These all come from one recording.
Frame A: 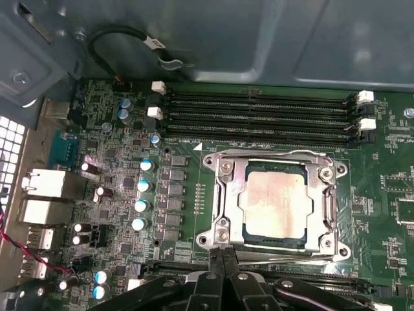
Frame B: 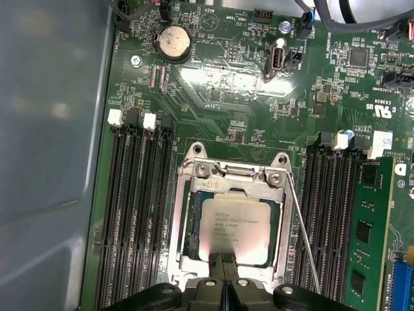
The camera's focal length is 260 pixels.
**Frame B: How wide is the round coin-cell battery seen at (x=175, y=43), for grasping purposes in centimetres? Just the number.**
2.2

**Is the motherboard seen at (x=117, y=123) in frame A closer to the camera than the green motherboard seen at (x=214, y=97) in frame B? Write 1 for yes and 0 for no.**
0

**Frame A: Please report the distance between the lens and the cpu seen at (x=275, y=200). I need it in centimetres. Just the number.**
17.2

